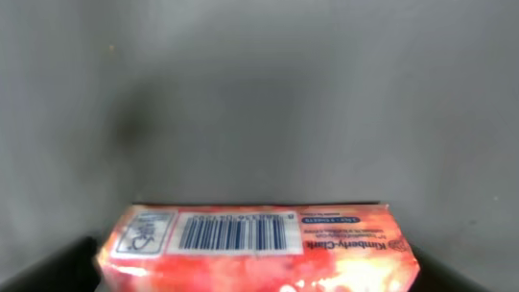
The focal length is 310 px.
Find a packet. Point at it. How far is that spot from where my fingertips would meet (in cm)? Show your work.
Where the fingertips would meet: at (237, 253), depth: about 9.5 cm
Packet: at (298, 260), depth: about 6.9 cm
Ahead = object depth - fingertip depth = 6.9 - 9.5 = -2.6 cm
Right of the fingertips: about 1.4 cm
Down from the fingertips: about -0.8 cm
Distance = sqrt(ahead^2 + right^2 + down^2) = sqrt((-2.6)^2 + 1.4^2 + (-0.8)^2) = 3.1 cm
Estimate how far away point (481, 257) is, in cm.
9.8
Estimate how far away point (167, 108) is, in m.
0.09
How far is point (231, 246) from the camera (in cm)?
7.3
